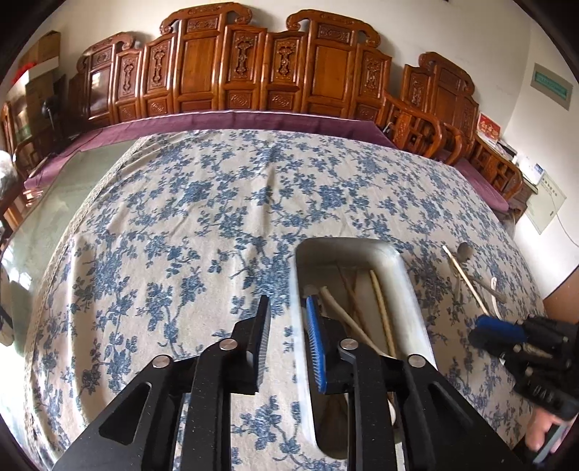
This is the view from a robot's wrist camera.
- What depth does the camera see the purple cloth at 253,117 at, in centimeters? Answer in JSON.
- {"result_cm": 90.1}
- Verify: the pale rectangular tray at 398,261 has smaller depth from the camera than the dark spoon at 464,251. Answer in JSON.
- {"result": true}
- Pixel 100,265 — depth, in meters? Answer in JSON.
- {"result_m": 0.227}
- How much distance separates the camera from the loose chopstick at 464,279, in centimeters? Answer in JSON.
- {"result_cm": 28.3}
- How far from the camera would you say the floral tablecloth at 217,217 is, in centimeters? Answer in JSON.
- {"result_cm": 31.0}
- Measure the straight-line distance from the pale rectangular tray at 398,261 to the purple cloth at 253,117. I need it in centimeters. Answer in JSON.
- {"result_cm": 95.5}
